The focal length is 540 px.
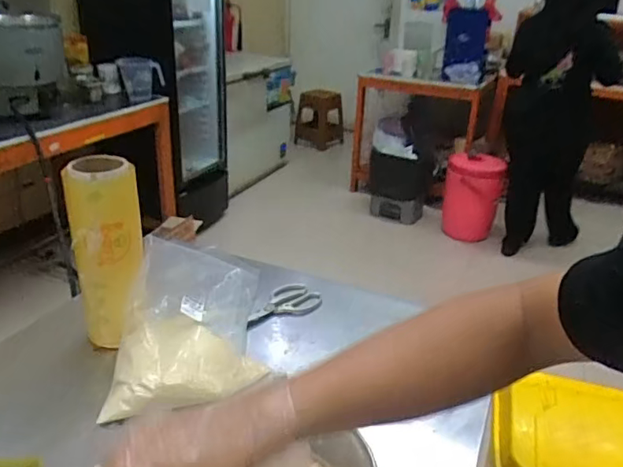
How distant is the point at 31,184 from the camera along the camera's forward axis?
2.239 m

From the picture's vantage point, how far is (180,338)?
90.3 cm

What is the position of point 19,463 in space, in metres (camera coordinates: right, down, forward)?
(-0.365, 0.287, 0.685)

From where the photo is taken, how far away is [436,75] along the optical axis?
2700 millimetres

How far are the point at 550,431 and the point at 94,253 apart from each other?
0.942 meters

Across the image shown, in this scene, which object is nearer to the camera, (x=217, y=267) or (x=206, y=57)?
(x=217, y=267)

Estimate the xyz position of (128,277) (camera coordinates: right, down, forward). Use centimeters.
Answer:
(-29.2, 7.1, 87.5)

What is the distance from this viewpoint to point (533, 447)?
42.86 inches

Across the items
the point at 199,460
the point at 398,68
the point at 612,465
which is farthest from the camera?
the point at 398,68

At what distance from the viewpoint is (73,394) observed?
923mm

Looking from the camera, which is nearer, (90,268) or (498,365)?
(498,365)

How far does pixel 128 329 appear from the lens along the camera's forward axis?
844 millimetres

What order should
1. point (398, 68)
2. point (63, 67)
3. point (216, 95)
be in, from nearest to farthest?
point (63, 67) < point (398, 68) < point (216, 95)

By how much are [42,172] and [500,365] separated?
2151mm

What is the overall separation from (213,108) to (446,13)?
1239 mm

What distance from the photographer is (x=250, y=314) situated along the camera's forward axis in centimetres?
101.5

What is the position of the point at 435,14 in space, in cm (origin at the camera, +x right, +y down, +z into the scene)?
(54.7, -96.9, 239.8)

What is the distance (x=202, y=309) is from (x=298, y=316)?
0.601 ft

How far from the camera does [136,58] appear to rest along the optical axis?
2.359m

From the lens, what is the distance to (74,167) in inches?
30.45

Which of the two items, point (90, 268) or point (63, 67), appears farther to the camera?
point (63, 67)

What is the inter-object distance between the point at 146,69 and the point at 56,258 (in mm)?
1030

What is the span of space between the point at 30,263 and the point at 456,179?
2107 millimetres
